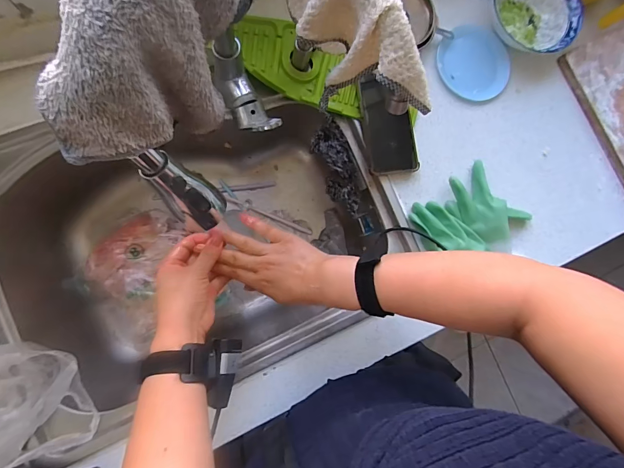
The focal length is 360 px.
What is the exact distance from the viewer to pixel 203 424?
0.34m

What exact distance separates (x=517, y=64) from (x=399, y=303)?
1.570ft

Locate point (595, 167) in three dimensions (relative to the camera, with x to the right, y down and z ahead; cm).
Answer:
(47.8, -11.3, 60.0)

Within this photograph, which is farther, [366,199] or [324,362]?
[366,199]

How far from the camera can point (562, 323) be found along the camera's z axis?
0.802 feet

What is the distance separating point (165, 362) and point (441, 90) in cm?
54.4

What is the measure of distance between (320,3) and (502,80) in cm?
38.9

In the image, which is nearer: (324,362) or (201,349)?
(201,349)

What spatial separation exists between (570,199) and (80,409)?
772mm

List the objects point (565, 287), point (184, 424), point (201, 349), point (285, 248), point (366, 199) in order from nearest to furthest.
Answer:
1. point (565, 287)
2. point (184, 424)
3. point (201, 349)
4. point (285, 248)
5. point (366, 199)

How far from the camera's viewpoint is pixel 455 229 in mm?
533

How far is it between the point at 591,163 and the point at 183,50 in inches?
26.46

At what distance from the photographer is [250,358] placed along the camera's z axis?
50.5cm

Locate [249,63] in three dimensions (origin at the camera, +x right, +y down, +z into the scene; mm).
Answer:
(-86, -236, 480)

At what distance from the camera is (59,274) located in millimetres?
602

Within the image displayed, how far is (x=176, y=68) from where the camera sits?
0.746 ft

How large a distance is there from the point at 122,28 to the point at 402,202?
440mm

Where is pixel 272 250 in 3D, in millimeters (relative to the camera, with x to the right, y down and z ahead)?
(-46, 19, 417)

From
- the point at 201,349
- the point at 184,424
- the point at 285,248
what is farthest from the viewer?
the point at 285,248

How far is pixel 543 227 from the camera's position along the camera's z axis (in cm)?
58.1

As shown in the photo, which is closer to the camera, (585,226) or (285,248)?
(285,248)

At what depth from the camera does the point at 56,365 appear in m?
0.43

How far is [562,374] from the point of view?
24.0cm
